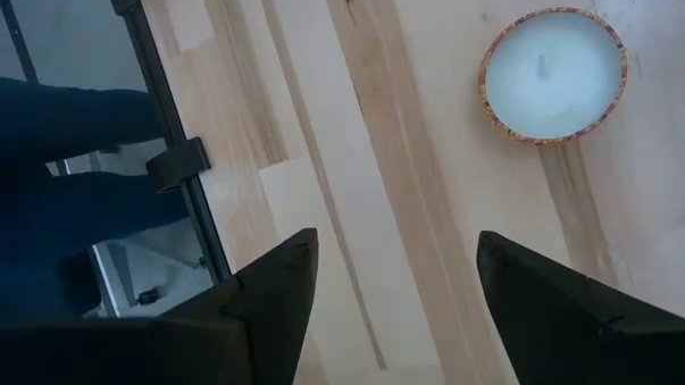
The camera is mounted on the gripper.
left/right + up/down from the tool axis to the orange-patterned tealight at <554, 75>
Report lengths in cm.
7.8 to the right, 4.2 up
Determine the axial distance between the fingertips and the black frame rail at <170, 147>. Report lengths in cm. Digits only.
18.2
How much lateral travel brings the tool tip in line with the black frame rail at <170, 147> (cm)?
16.1 to the left
Along the approach axis only, how far from the fingertips to the orange-patterned tealight at <554, 75> (cm)? Digits only.
8.3
